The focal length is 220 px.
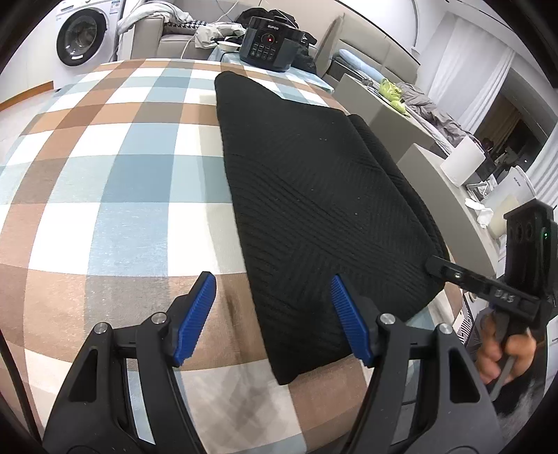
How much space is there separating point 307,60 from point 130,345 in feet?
5.630

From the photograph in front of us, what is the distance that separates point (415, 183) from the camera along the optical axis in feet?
1.594

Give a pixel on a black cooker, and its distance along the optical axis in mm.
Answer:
[270, 43], 780 mm

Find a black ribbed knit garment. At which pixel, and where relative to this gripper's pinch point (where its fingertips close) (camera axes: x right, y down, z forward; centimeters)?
(313, 196), offset (3.8, -6.1, 6.2)

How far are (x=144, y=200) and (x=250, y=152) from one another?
112 millimetres

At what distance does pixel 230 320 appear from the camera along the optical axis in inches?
5.70

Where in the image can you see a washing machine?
(81,35)

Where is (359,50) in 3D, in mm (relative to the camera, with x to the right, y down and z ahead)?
(1292, -2559, 2242)

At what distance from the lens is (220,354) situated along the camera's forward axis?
0.417ft

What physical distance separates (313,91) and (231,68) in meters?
0.235

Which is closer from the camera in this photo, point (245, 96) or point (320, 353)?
point (320, 353)

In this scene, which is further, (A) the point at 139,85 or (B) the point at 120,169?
(A) the point at 139,85

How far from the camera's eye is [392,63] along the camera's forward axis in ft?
8.206

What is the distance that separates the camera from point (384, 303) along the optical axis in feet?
0.509

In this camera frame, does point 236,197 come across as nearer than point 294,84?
Yes

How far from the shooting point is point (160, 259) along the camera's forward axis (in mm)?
151

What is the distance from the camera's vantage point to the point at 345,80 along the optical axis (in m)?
0.935

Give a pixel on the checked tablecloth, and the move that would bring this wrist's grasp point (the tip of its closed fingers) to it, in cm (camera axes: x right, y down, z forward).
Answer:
[115,181], offset (-15.1, -7.7, 3.9)

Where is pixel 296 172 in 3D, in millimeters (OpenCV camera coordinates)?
(24, -50, 204)

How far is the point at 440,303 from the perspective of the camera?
23.4 cm

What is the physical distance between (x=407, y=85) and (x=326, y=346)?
3.568 meters
